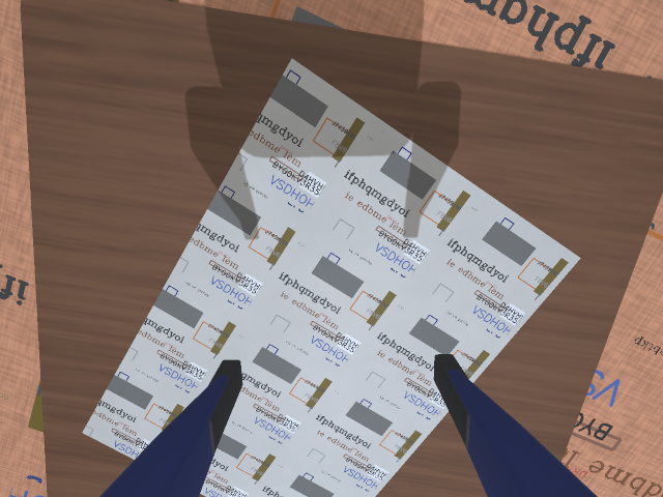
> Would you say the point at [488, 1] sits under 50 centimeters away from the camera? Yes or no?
Yes.
